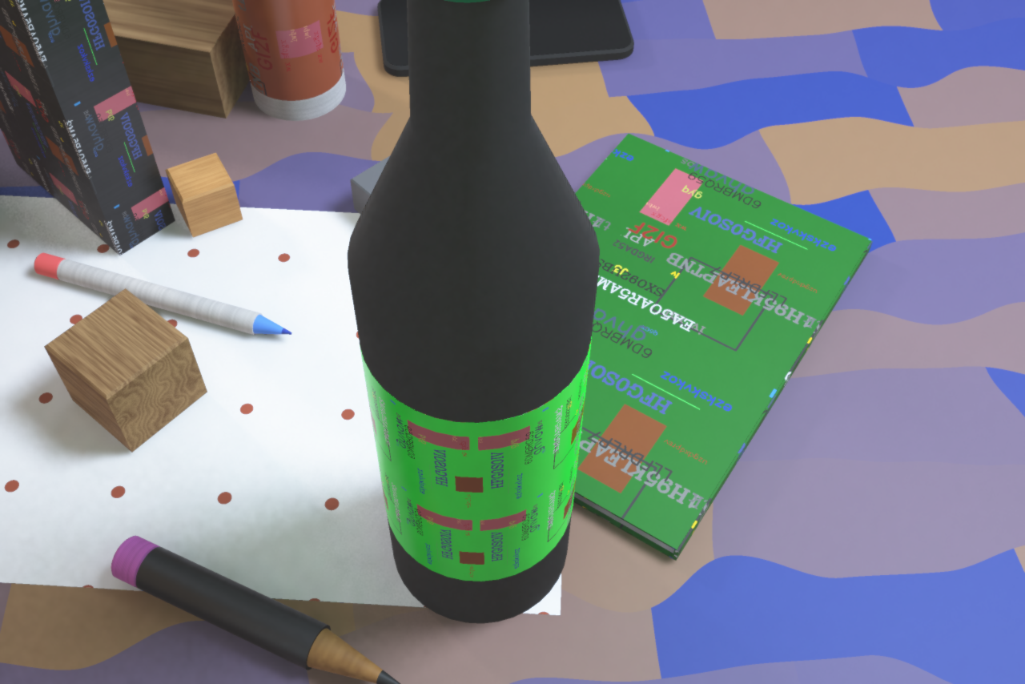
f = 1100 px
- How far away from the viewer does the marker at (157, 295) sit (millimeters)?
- Approximately 548 mm
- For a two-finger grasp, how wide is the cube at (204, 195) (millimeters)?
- Approximately 31 mm
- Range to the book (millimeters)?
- Approximately 539 mm
